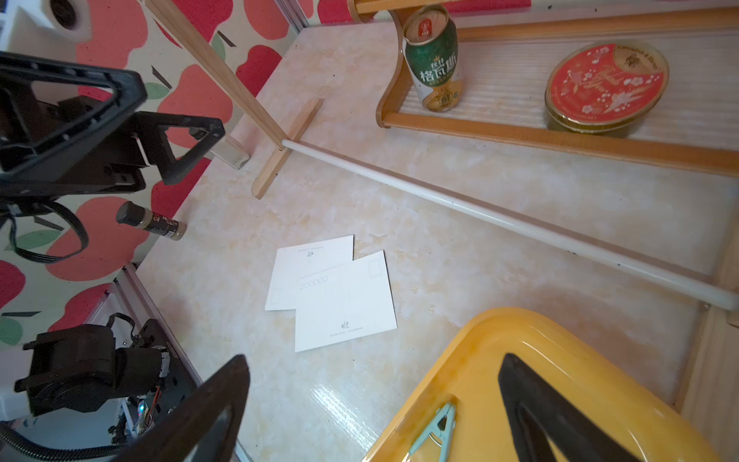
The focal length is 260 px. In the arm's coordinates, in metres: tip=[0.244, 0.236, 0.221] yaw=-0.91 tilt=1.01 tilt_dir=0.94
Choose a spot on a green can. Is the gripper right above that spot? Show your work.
Green can: at (429, 31)
Going straight down, the gripper lands at: (442, 371)
Error right in the image ≈ 0.034 m, after correcting for the viewing angle (in raw pixels, the point is left of the landing spot)
Error up in the image ≈ 0.323 m
Image right, in the arm's axes = (cos(yaw), sin(yaw)) = (cos(-0.91), sin(-0.91)) = (0.614, -0.790)
Image up, in the arm's axes = (-sin(yaw), cos(yaw)) = (0.790, 0.614)
Move = error right · image right + error up · image up = 0.034 · (0.614, -0.790) + 0.323 · (0.790, 0.614) = (0.276, 0.171) m
Target = tip + move = (0.244, 0.236) + (0.276, 0.171) = (0.520, 0.407) m
Distance to move = √(0.276² + 0.171²) = 0.325 m
Lined up (within 0.02 m)? 0.325 ≥ 0.02, so no
